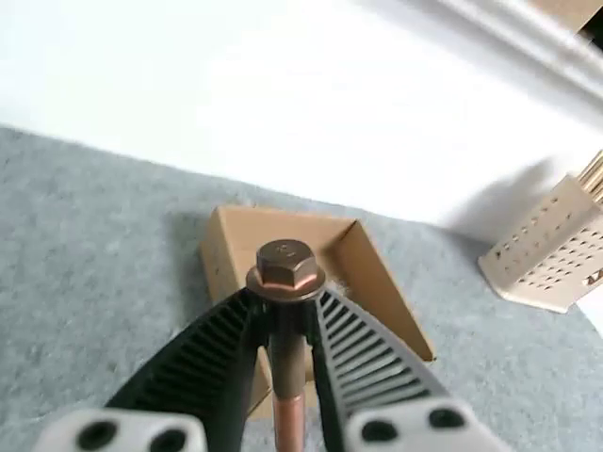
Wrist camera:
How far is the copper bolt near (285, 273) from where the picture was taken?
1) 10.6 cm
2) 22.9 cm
1

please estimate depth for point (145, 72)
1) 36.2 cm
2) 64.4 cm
1

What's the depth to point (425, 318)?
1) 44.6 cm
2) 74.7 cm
1

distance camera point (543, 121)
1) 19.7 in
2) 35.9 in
1

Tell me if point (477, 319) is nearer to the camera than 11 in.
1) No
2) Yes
1

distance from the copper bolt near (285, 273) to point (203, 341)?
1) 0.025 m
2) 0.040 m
1

